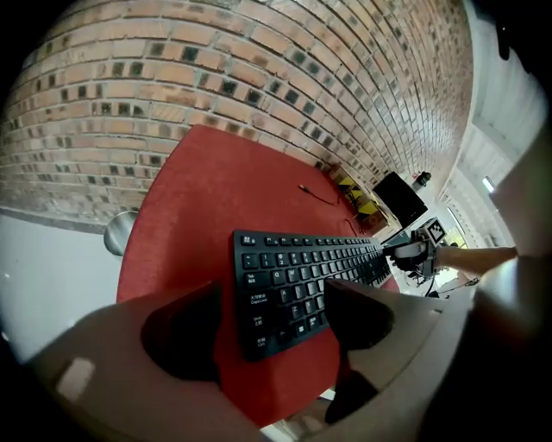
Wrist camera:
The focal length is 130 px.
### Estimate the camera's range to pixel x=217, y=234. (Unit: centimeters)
15.0 cm.

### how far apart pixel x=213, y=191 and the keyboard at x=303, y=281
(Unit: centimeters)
18.0 cm.

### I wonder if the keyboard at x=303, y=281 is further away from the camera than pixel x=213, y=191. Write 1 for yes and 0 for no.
0

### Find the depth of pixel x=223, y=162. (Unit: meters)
0.250 m.

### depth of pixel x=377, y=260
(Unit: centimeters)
28.1 cm.

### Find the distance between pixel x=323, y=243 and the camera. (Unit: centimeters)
19.6 cm.

